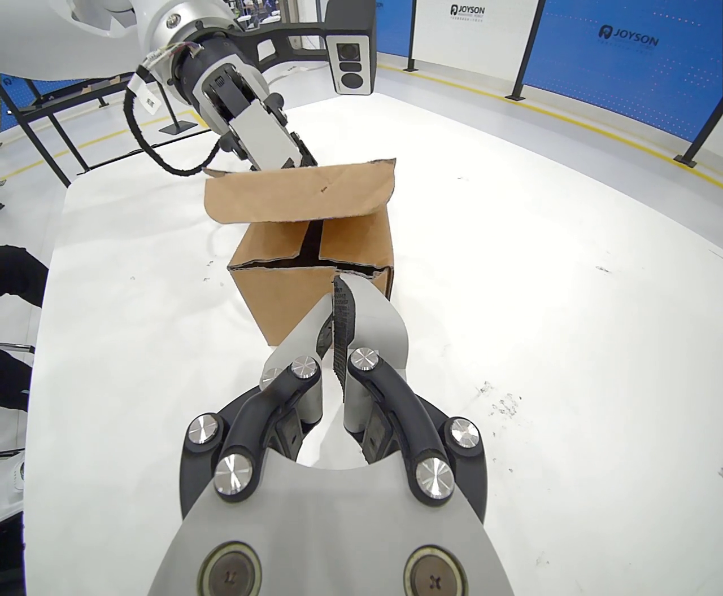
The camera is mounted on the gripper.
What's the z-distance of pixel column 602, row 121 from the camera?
1.770 metres
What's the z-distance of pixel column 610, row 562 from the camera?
0.110 metres
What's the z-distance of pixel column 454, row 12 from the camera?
2.094 metres
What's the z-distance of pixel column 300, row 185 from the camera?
0.109 metres
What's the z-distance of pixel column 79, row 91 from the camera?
0.992 metres
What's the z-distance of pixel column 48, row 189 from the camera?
1.893 metres
